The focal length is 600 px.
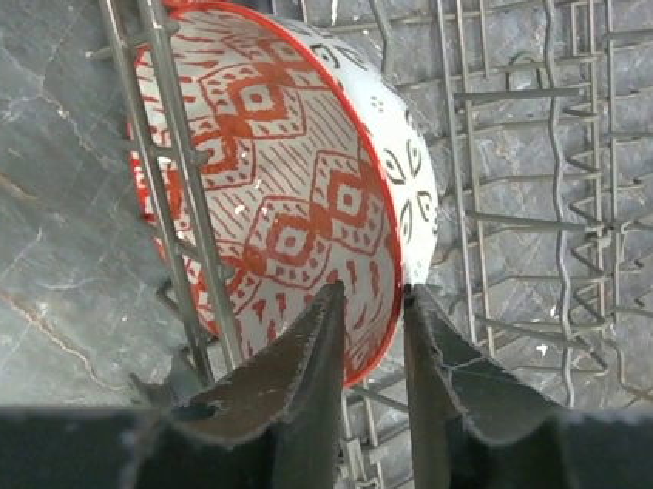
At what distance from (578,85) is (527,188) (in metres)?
0.070

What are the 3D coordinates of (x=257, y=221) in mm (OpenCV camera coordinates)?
(-26, -9, 233)

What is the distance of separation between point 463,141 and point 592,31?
0.115 m

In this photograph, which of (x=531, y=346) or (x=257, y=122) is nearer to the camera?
(x=257, y=122)

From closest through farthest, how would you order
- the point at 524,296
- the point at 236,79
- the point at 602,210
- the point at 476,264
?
the point at 236,79 < the point at 476,264 < the point at 524,296 < the point at 602,210

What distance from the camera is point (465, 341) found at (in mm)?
102

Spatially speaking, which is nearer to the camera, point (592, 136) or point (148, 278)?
point (148, 278)

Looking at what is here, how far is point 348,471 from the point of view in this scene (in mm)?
299

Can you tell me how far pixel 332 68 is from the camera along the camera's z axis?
13.9 cm

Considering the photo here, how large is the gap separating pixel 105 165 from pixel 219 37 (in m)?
0.069

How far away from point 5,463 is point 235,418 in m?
0.040

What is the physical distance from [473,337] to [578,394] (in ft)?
0.421

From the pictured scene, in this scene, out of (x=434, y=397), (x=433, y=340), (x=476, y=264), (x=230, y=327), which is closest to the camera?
(x=434, y=397)

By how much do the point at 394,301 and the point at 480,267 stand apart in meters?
0.187

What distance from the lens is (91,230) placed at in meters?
0.220

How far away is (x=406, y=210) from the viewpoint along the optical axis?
0.473 feet

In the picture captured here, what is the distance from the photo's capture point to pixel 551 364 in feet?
1.241

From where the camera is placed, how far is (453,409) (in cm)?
7.5

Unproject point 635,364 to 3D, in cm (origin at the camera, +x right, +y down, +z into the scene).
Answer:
(23.3, 9.1, 43.5)

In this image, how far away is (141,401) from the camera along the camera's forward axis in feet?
0.792

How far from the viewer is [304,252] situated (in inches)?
9.01

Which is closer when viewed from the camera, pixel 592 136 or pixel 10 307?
pixel 10 307

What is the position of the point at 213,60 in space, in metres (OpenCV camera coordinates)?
(-0.035, -0.058, 0.194)
